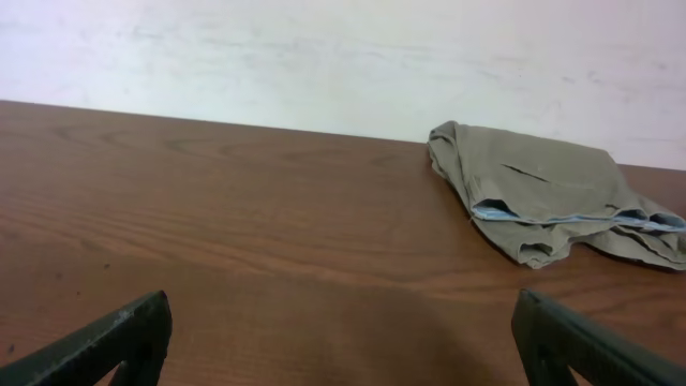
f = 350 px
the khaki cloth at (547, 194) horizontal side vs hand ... right
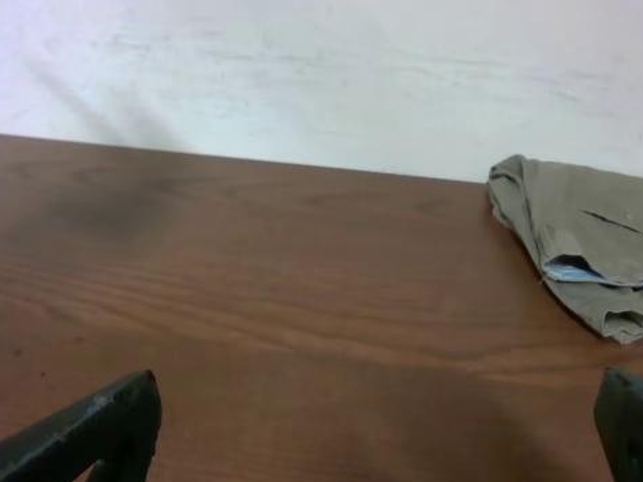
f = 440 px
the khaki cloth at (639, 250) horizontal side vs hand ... right
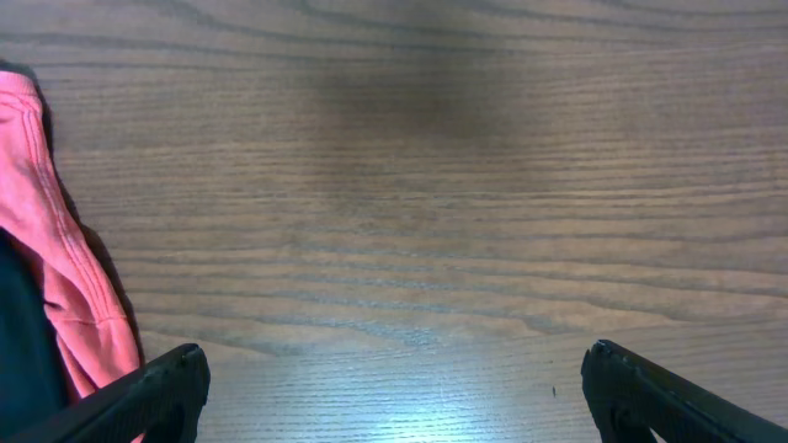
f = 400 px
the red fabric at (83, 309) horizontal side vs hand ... left
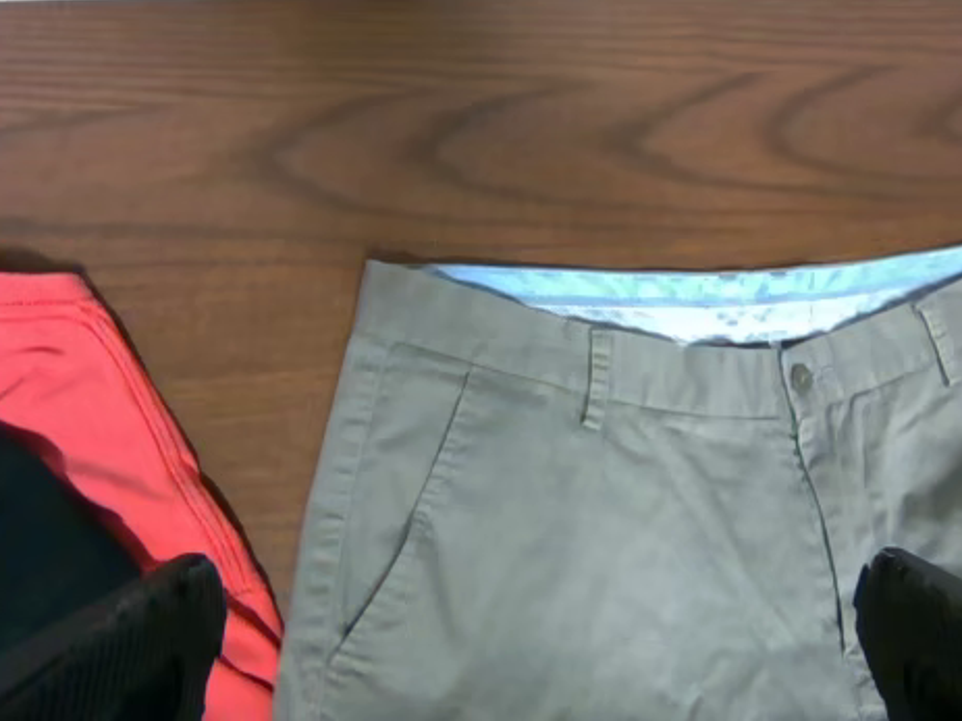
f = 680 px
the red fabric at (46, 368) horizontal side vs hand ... left
